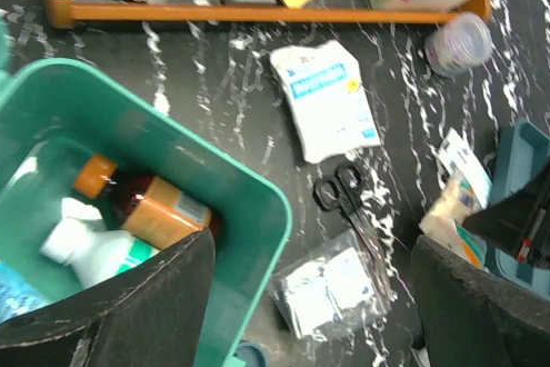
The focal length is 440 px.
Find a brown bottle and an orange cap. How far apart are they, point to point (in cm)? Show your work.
Brown bottle: pixel (153, 210), depth ≈ 29.3 cm
Orange cap: pixel (99, 167), depth ≈ 28.6 cm
Difference in the image plane ≈ 4.5 cm
Depth difference = 29.3 − 28.6 = 0.7 cm
Total distance = √(difference in the image plane² + depth difference²) = √(4.5² + 0.7²) = 4.6 cm
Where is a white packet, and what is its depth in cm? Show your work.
Location: (319, 77)
Opposite edges: (310, 47), (341, 153)
Apparent size = √((341 − 310)² + (153 − 47)²) = 110 px
True size ≈ 10.6 cm
Depth = focal length × true size ÷ apparent size = 440 × 10.6 ÷ 110 = 42.4 cm
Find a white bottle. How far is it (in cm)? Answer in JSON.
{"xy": [97, 255], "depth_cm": 27.5}
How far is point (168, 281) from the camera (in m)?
0.104
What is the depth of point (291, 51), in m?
0.409
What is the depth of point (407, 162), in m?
0.485
